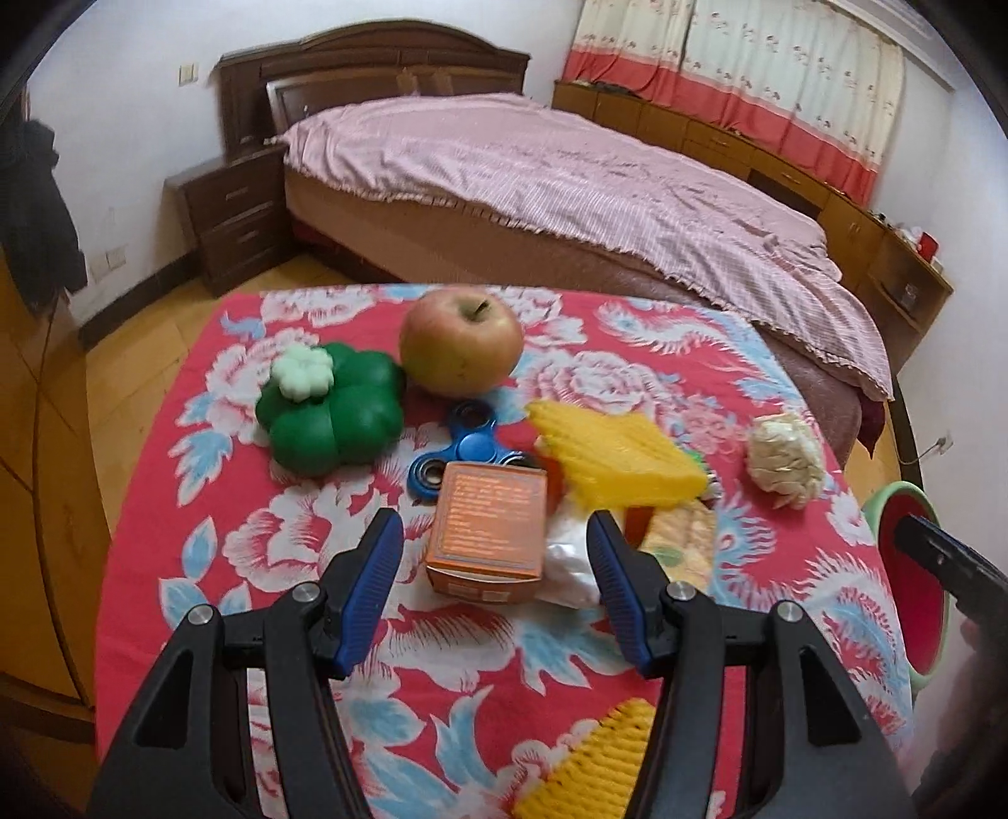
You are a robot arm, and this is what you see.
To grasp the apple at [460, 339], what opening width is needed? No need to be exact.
About 70 mm
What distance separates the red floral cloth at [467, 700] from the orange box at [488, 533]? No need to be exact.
About 82 mm
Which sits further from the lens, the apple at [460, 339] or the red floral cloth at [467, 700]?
The apple
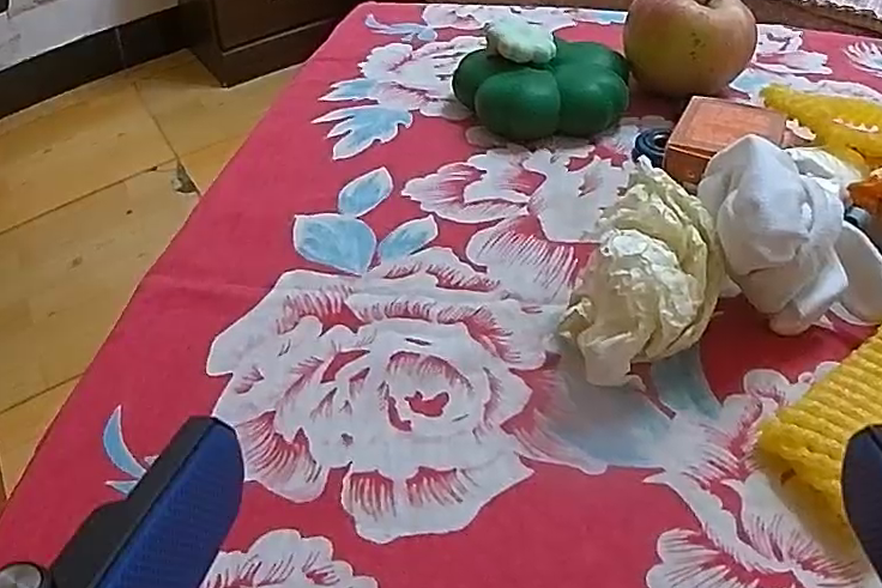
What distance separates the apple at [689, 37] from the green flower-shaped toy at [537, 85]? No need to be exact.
About 85 mm
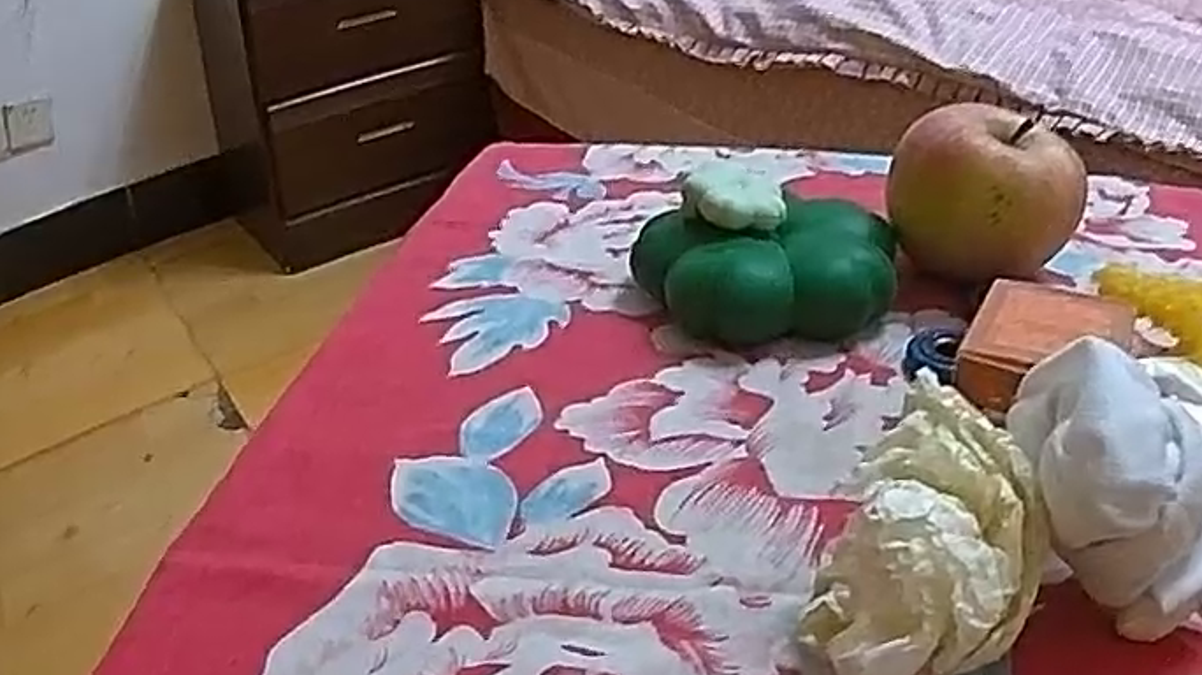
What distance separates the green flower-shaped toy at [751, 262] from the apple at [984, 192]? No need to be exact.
About 87 mm
